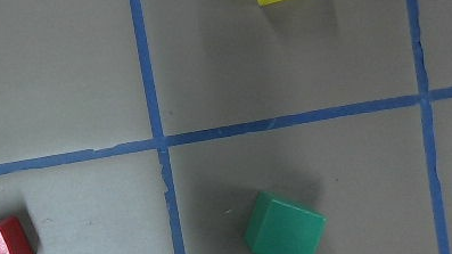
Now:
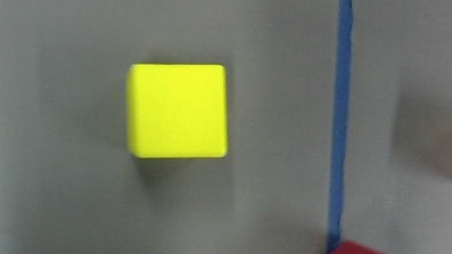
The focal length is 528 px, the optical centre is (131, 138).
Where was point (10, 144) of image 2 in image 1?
[176, 18]
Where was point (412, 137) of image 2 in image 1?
out of view
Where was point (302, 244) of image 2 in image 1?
[394, 44]
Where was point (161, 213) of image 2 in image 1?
[288, 43]
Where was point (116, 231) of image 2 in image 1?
[259, 62]
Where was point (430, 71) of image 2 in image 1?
out of view
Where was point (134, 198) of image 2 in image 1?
[267, 37]
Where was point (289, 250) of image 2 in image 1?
[385, 50]
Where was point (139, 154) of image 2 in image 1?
out of view
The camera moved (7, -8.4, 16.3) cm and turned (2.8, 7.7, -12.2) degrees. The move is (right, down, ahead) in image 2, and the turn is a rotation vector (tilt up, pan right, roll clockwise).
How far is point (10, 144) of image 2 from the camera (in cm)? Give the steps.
Same point in image 1: (176, 18)
Lens distortion: small
Corrected for the turn = (176, 18) rotated by (-2.8, -7.7, 12.2) degrees = (127, 50)
Parallax in x = 127 - 10 = 117 px
Pixels from centre = 127 - 131 = -4 px
Depth = (focal length · move right - pixels from centre · move ahead) / parallax = (528 · 7 - (-4) · 16.3) / 117 = (3696 - (-65.2)) / 117 = 3761.2 / 117 = 32.1 cm
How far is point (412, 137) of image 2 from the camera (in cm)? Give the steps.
Same point in image 1: out of view, so can't triangulate
Depth by eye ≈ 34.3 cm
